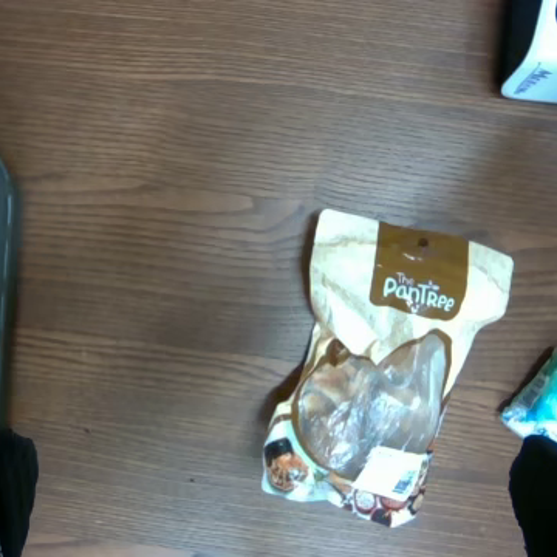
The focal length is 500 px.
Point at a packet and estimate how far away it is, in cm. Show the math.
Position in the image: (407, 285)
Edges: (352, 510), (420, 231)
Apparent span = √((420 − 352)² + (510 − 231)²) = 287 px
Real span ≈ 21.2 cm
Depth = focal length × real span / apparent span = 500 × 21.2 / 287 = 36.9 cm
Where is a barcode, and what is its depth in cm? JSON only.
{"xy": [404, 485], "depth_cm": 37.3}
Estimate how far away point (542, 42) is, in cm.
32.8
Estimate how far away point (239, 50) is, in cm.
39.0
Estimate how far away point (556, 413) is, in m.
0.371
